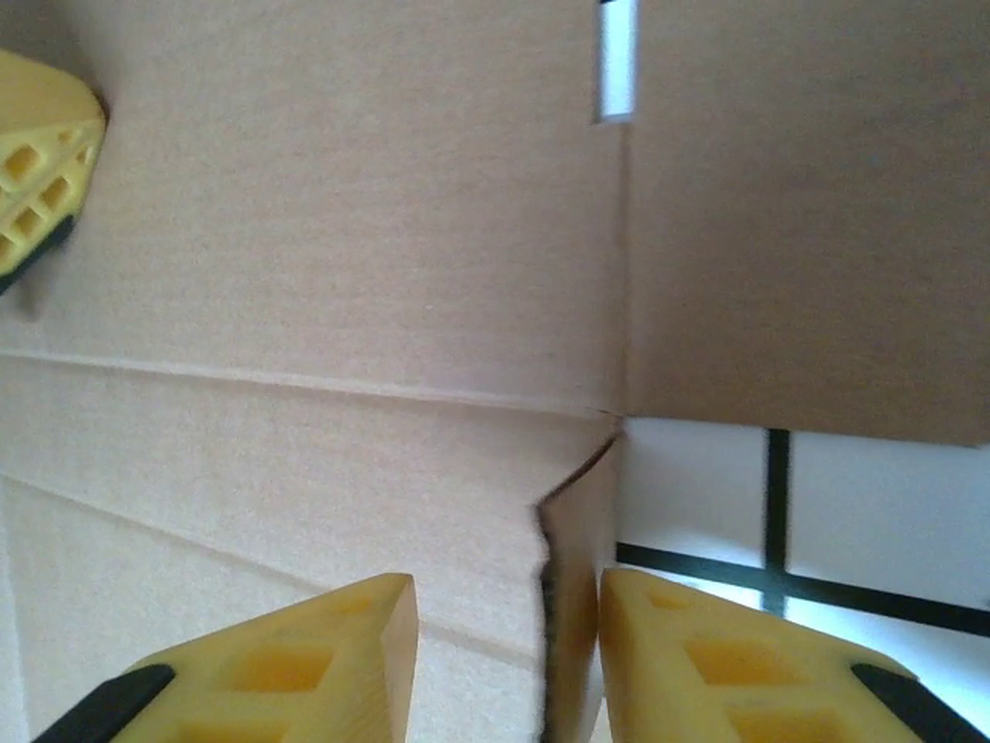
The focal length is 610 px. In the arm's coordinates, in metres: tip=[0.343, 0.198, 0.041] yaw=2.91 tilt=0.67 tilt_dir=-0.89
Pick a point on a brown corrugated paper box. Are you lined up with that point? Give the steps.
Brown corrugated paper box: pixel (368, 293)
Spot straight below the gripper: (587, 546)
Error right in the image ≈ -0.052 m
Error up in the image ≈ 0.050 m
Image right, in the arm's axes = (cos(yaw), sin(yaw)) = (cos(2.91), sin(2.91)) = (-0.973, 0.230)
Image up, in the arm's axes = (-sin(yaw), cos(yaw)) = (-0.230, -0.973)
Move = error right × image right + error up × image up = -0.052 × (-0.973, 0.230) + 0.050 × (-0.230, -0.973) = (0.039, -0.061) m
Target = tip + move = (0.343, 0.198) + (0.039, -0.061) = (0.382, 0.137) m
Distance to move = √(0.039² + (-0.061)²) = 0.072 m
Lined up (within 0.02 m)? 0.072 ≥ 0.02, so no
